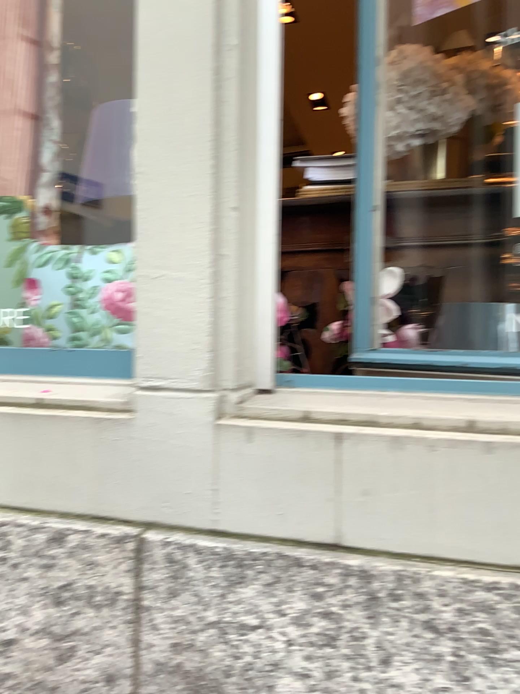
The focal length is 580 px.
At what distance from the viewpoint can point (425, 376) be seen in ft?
3.66

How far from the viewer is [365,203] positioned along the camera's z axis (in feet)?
4.29

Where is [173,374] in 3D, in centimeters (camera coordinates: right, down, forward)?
(-12, 5, 80)

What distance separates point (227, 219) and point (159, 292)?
0.13 metres

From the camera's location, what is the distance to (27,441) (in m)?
0.80

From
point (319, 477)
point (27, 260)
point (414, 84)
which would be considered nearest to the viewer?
point (319, 477)

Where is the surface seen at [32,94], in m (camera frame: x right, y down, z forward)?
(-0.54, -0.58, 1.37)

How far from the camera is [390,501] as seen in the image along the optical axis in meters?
0.67

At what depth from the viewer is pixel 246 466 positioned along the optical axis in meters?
0.72

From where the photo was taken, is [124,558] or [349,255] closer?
[124,558]

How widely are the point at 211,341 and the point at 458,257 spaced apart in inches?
34.9

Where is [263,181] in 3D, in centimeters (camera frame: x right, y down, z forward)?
(1, -22, 81)

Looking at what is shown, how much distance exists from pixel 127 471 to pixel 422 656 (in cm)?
42

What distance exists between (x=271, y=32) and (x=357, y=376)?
51 centimetres

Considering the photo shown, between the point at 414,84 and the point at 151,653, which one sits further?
the point at 414,84

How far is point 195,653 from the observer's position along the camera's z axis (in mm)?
710

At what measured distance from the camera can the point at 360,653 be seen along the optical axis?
2.15ft

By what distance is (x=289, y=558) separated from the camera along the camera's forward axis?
2.26 feet

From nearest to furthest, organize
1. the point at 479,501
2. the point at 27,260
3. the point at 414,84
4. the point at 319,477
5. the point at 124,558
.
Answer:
1. the point at 479,501
2. the point at 319,477
3. the point at 124,558
4. the point at 27,260
5. the point at 414,84

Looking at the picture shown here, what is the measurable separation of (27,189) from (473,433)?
1124 mm

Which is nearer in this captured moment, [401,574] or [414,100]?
[401,574]

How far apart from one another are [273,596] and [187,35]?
706mm

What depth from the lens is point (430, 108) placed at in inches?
53.6
